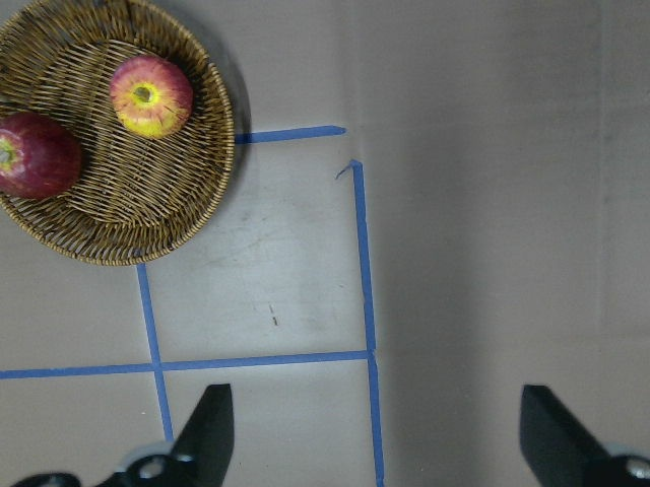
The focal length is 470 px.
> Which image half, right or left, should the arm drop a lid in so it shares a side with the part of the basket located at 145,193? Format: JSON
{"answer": "left"}
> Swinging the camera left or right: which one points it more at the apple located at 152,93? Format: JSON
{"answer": "left"}
